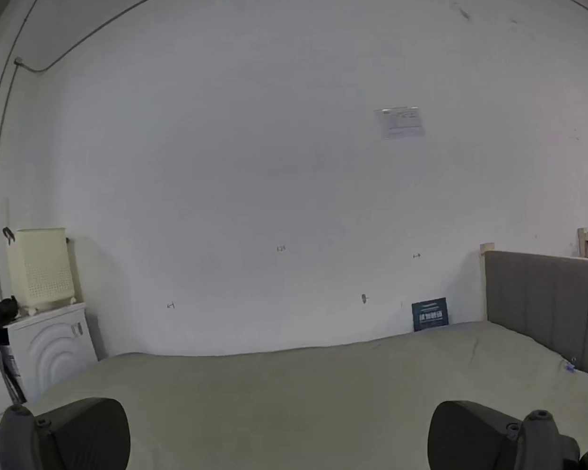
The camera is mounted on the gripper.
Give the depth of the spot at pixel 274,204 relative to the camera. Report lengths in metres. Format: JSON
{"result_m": 1.25}
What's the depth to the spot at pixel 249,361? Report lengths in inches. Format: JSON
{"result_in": 42}
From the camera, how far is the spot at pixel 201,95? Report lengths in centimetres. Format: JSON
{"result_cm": 132}
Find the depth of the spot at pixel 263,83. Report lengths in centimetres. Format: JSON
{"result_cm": 128}
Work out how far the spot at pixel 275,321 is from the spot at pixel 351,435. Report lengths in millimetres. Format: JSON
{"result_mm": 762}
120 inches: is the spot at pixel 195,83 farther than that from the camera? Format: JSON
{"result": false}
